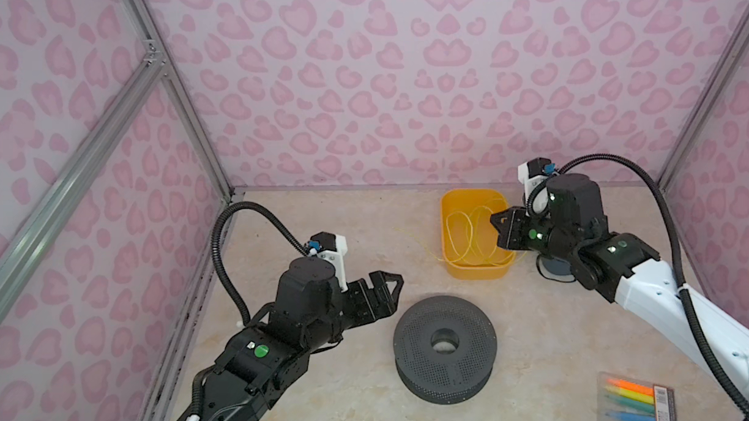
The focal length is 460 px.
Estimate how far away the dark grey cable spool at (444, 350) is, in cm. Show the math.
Endpoints: (393, 350), (496, 350)
Actual size ≈ 19.5 cm
Size in the image = 496 − 393 = 103 px
Distance from the camera = focal length × actual size / size in the image = 460 × 19.5 / 103 = 87.1 cm
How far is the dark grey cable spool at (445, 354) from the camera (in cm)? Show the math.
Endpoints: (445, 303), (445, 404)
Actual size ≈ 19.0 cm
Size in the image = 404 − 303 = 101 px
Distance from the camera = focal length × actual size / size in the image = 460 × 19.0 / 101 = 86.5 cm
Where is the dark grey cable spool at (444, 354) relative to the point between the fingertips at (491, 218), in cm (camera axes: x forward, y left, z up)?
5.5, 8.0, -25.6
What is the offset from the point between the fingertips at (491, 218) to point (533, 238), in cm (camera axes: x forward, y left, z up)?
-11.8, -4.5, -3.3
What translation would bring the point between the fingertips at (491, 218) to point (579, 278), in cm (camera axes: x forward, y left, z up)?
-20.8, -8.3, -8.3
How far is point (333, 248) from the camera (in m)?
0.677
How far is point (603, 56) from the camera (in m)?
0.988
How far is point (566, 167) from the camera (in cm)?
69.8
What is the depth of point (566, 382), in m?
0.893
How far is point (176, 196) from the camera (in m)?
1.048
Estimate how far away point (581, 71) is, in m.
1.018
